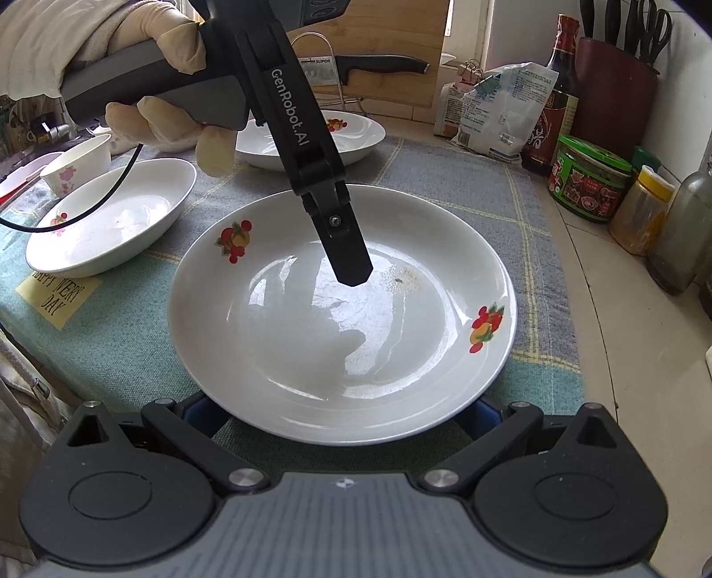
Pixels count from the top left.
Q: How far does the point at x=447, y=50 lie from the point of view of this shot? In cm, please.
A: 45.7 cm or so.
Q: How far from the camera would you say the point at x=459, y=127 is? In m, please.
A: 0.401 m, roughly.
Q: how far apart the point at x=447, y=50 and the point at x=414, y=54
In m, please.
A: Roughly 0.187 m in a straight line.
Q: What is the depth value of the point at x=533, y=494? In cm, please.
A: Estimated at 4.6 cm.
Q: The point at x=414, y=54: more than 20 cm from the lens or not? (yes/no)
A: Yes
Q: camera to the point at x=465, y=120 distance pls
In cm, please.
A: That's 37.9 cm.
